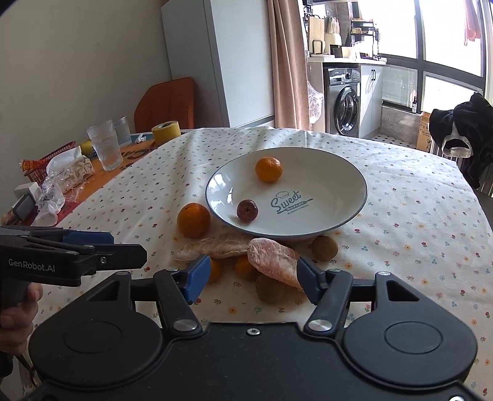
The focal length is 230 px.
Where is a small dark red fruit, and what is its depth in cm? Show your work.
Location: (247, 210)
Edge pixels: (247, 199), (247, 222)
Apparent span = 222 - 199 = 23 px
True span ≈ 2.8 cm
Distance = focal length · true span / apparent span = 230 · 2.8 / 23 = 28.0 cm
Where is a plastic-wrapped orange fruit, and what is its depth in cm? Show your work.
Location: (267, 167)
Edge pixels: (255, 169), (282, 169)
Apparent span = 282 - 255 = 27 px
True span ≈ 4.1 cm
Distance = focal length · true span / apparent span = 230 · 4.1 / 27 = 34.9 cm
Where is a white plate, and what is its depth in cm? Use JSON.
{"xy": [320, 191], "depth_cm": 31.9}
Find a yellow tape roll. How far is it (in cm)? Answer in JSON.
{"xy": [166, 131], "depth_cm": 58.8}
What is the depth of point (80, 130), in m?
1.004
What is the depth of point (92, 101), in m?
0.995
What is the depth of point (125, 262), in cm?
14.4
